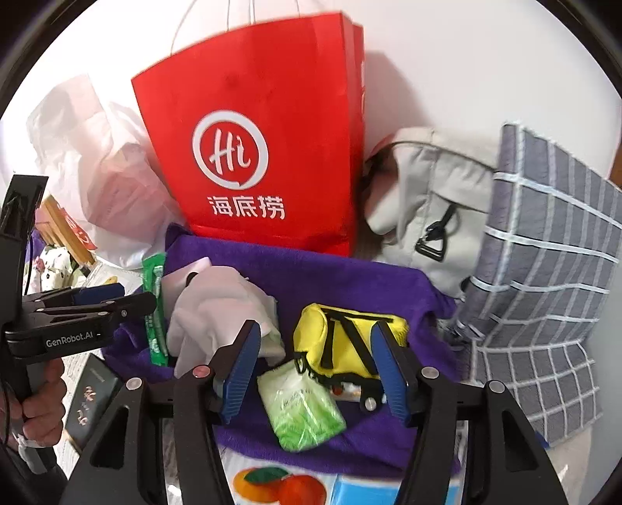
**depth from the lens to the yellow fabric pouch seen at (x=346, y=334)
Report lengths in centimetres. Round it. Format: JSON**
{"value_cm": 21}

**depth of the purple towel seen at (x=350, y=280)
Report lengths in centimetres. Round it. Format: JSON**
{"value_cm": 26}

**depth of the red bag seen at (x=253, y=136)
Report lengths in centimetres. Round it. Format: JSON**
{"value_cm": 18}

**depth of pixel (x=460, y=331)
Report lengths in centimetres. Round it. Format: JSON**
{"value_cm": 18}

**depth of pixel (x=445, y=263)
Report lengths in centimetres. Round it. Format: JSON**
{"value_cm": 22}

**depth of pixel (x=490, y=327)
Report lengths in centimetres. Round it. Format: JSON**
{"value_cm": 18}

